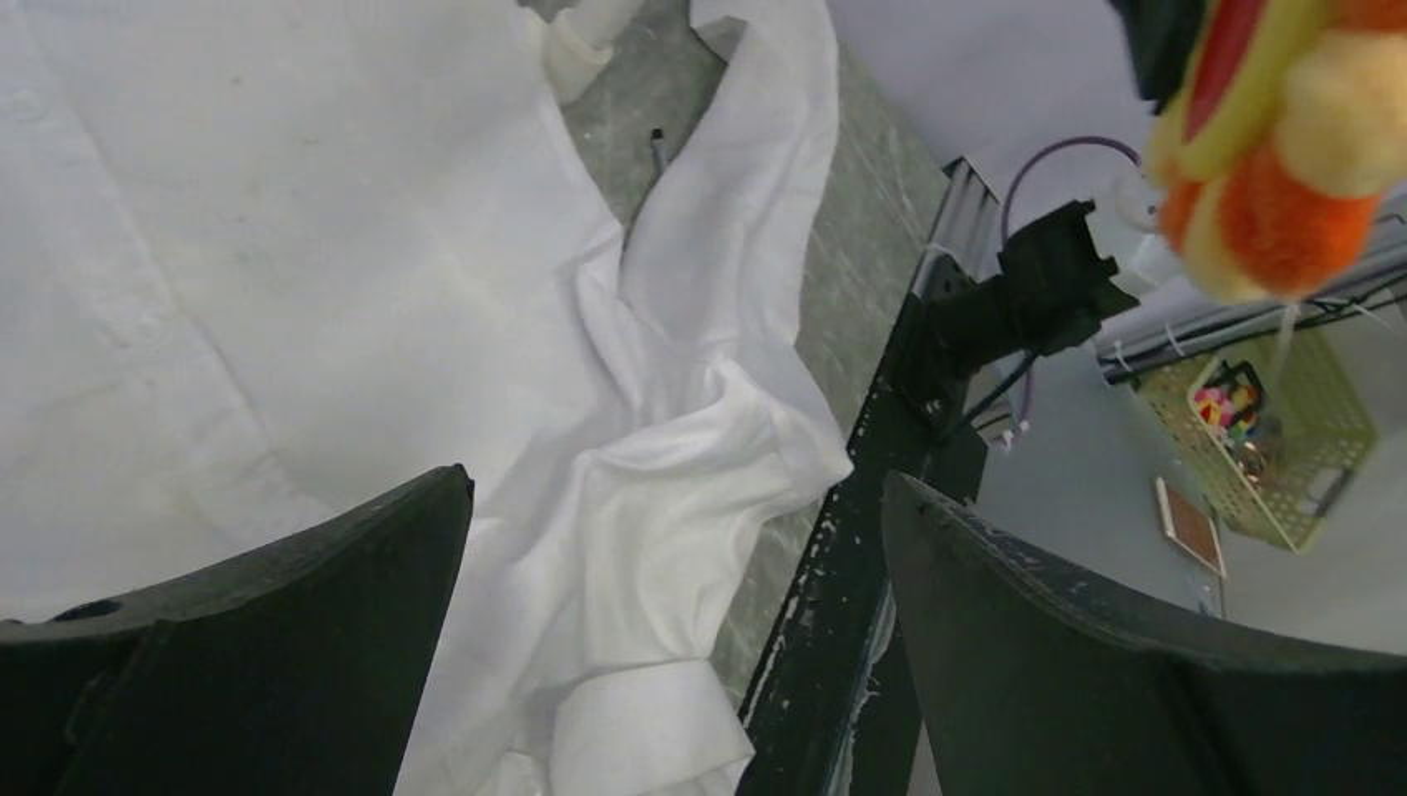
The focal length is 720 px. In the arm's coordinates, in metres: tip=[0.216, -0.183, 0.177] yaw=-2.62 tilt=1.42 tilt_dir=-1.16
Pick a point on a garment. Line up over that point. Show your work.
Garment: pixel (334, 299)
Where the gripper would land: (672, 486)
Gap right in the picture ≈ -0.059 m
Gap up in the picture ≈ 0.117 m
Picture right, in the arm's axes = (cos(yaw), sin(yaw)) = (cos(-2.62), sin(-2.62)) = (-0.867, -0.498)
Picture up, in the arm's axes = (-sin(yaw), cos(yaw)) = (0.498, -0.867)
Move = gap right · picture right + gap up · picture up = -0.059 · (-0.867, -0.498) + 0.117 · (0.498, -0.867) = (0.109, -0.072) m
Target = tip + move = (0.216, -0.183) + (0.109, -0.072) = (0.325, -0.255) m
Distance to move = √(0.109² + (-0.072)²) = 0.131 m
Lined up before moving (within 0.02 m)? 0.131 ≥ 0.02, so no
